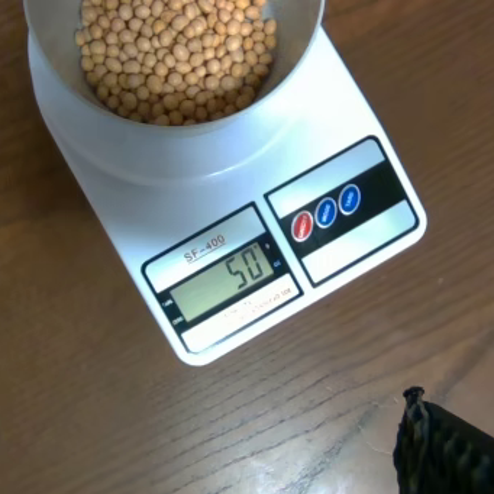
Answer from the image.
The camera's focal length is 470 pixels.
> Quick one: depth of the scale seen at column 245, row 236 (mm)? Answer in a sentence.
The camera is separated from the scale by 243 millimetres.
> does the gripper's pointing line pass within 20 millimetres of the scale
Answer yes or no.
no
